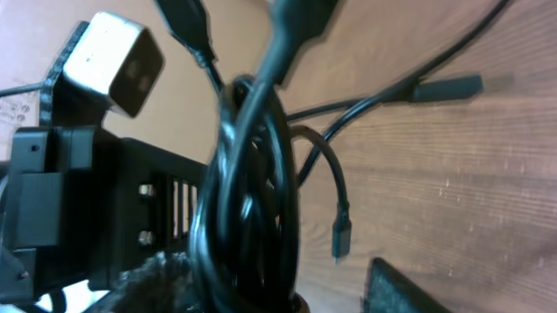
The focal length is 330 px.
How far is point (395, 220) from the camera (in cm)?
34.6
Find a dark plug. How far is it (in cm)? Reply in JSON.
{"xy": [193, 35], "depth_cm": 11.3}
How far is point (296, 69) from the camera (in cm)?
78.0
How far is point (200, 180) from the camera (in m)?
0.156
